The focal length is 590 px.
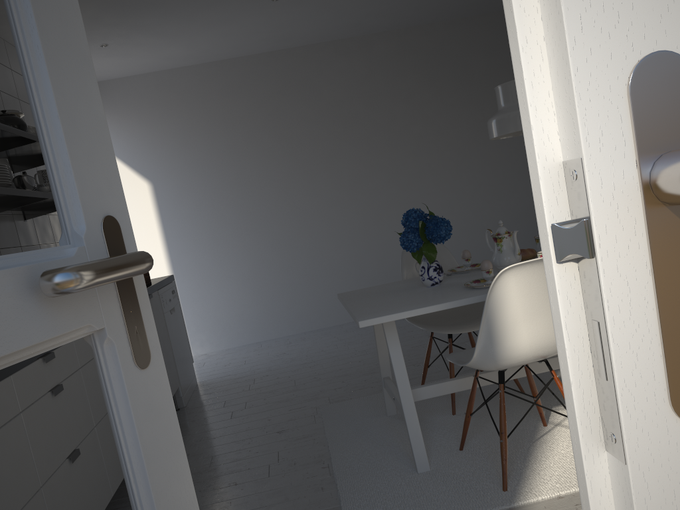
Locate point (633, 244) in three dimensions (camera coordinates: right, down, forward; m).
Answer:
(0.17, -0.02, 0.34)

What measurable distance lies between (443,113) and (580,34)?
5.43 metres

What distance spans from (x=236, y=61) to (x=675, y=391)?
543 centimetres

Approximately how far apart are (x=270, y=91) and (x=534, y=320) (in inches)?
158

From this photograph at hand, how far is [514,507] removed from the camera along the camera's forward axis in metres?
1.97

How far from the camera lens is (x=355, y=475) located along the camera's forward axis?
94.6 inches

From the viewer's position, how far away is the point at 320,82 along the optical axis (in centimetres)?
536

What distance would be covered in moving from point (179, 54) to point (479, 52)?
8.89 ft

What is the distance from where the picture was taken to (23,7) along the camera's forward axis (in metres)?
0.72

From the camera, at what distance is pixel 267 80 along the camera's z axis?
5.31 metres

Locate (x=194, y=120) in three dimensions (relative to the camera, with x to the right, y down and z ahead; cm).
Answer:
(-131, -141, 528)

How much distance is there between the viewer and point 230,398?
388 centimetres

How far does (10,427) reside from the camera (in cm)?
166

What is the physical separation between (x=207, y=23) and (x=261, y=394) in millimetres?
2682

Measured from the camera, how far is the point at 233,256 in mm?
5435

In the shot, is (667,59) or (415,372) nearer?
(667,59)

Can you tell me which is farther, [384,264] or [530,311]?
[384,264]

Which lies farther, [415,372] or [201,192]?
[201,192]

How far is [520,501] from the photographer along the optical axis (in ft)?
6.49

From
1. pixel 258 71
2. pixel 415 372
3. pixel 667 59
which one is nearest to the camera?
pixel 667 59

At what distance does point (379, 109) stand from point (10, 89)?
301 cm

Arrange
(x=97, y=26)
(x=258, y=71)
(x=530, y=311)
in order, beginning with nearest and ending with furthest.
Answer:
1. (x=530, y=311)
2. (x=97, y=26)
3. (x=258, y=71)

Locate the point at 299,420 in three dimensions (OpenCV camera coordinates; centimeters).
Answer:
(-22, 78, 320)
